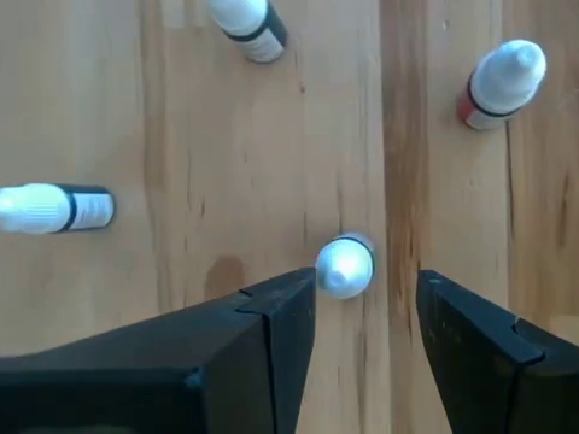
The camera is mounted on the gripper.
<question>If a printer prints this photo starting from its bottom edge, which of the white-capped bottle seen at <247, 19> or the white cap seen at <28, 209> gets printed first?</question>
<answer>The white cap.</answer>
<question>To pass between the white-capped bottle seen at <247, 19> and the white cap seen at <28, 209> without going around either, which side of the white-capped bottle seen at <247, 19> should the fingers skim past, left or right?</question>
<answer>Left.</answer>
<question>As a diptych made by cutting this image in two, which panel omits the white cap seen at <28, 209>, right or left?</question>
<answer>Right.</answer>
